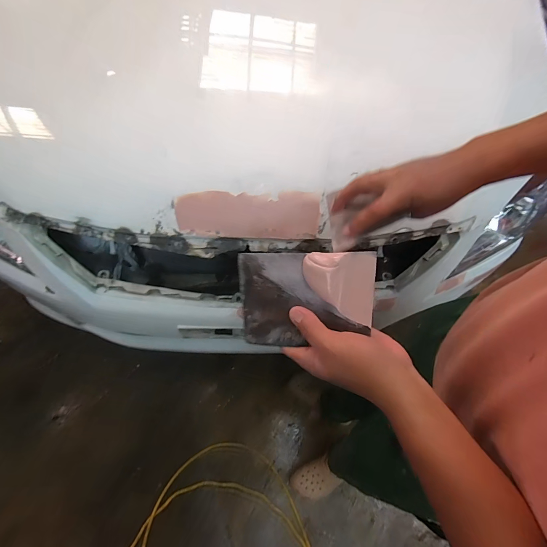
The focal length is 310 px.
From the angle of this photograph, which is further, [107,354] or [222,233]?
[107,354]

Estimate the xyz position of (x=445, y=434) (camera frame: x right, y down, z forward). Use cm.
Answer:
(15.2, 14.3, 27.2)

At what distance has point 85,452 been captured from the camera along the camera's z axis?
120.2 centimetres

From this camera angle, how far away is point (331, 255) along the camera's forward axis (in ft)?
1.012

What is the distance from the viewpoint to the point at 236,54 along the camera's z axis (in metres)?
1.507

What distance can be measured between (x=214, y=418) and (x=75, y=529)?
0.589 meters

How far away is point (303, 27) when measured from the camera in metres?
2.009

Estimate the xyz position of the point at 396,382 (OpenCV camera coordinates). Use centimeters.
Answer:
(10.8, 9.6, 27.2)

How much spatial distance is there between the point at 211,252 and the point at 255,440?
943 mm

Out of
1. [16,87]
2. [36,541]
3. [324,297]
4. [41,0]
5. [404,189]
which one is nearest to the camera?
[324,297]

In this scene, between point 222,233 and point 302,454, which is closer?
point 222,233

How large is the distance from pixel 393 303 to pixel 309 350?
1.955ft

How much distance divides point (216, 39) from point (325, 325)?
6.138 feet

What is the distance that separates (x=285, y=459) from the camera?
120.3cm

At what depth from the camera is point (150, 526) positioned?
3.590ft

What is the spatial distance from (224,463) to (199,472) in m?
0.099

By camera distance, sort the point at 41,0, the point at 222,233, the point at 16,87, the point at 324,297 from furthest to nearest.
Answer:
the point at 16,87
the point at 41,0
the point at 222,233
the point at 324,297

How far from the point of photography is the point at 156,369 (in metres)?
1.349

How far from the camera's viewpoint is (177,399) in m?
1.308

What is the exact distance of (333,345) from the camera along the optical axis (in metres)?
0.283

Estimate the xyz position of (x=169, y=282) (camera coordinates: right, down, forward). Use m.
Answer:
(-0.333, 0.030, 0.988)

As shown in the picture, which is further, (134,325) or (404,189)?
(134,325)

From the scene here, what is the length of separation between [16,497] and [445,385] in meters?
1.523
